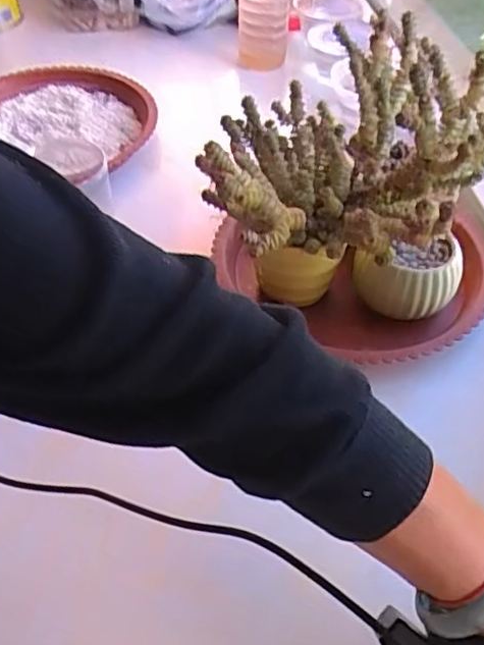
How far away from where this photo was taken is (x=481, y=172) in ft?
1.49

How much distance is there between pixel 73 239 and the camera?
23.7cm

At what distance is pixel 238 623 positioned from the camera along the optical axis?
37.3cm

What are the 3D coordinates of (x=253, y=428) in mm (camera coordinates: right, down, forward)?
(5, 44, 258)

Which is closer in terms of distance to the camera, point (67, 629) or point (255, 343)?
point (255, 343)

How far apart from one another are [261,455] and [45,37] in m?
0.93

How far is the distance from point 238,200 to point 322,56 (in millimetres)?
476

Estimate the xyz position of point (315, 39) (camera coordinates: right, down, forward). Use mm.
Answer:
(98, -380, 873)

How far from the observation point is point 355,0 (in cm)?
91.5

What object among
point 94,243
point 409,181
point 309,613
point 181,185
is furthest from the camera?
point 181,185

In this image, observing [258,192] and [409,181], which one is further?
[409,181]

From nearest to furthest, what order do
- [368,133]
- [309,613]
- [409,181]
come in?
[309,613], [409,181], [368,133]

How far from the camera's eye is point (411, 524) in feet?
0.88

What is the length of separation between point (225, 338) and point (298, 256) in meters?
0.26

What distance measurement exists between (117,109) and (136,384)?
61.6 cm

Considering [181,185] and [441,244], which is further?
[181,185]

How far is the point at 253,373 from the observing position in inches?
10.17

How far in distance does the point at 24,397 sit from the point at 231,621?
20.2 cm

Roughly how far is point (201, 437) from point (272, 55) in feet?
2.35

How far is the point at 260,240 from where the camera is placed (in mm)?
427

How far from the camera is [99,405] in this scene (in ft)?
0.85

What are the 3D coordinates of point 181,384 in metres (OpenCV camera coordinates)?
(-0.024, 0.025, 0.255)

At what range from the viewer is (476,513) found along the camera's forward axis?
289 millimetres
